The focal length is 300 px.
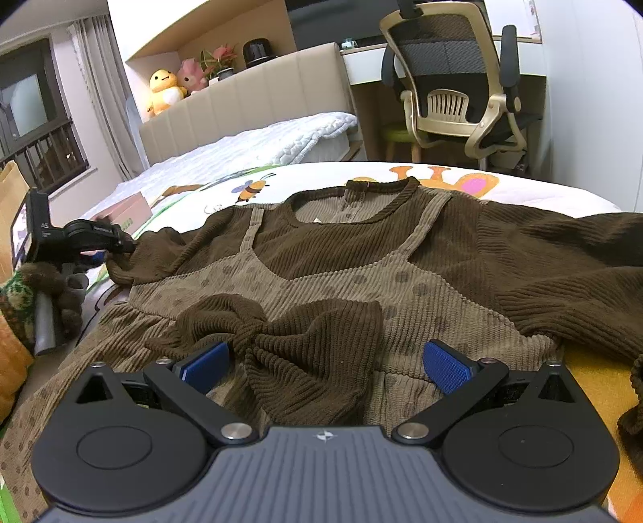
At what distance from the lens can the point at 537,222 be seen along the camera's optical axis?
0.190m

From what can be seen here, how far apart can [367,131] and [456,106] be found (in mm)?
563

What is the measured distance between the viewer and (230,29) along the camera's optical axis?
1.463m

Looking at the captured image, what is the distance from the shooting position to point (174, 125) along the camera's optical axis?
150.6cm

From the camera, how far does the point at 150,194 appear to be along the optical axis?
836 millimetres

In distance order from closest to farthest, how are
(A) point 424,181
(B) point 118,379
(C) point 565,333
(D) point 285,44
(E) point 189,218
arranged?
(B) point 118,379 → (C) point 565,333 → (A) point 424,181 → (E) point 189,218 → (D) point 285,44

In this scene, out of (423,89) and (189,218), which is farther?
(423,89)

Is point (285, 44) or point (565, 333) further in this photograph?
point (285, 44)

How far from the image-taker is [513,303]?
140 mm

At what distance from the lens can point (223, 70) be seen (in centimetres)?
138.1

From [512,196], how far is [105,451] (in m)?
0.326

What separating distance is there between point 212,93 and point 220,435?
1.710m

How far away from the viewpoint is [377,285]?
0.601 feet

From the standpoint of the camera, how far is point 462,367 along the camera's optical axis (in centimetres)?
8.9

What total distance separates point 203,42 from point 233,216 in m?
2.183

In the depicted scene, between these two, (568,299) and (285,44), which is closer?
(568,299)

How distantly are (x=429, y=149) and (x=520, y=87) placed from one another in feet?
2.033

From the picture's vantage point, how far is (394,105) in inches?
53.53

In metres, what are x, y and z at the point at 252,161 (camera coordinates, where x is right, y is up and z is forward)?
(-0.182, 0.281, 0.694)

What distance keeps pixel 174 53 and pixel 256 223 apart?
2419 millimetres

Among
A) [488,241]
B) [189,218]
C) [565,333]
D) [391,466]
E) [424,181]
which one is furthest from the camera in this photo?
[189,218]

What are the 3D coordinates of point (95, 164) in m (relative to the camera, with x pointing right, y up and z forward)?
(-2.017, 0.960, 1.916)

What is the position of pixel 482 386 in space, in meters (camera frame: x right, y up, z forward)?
(0.042, -0.030, 0.069)
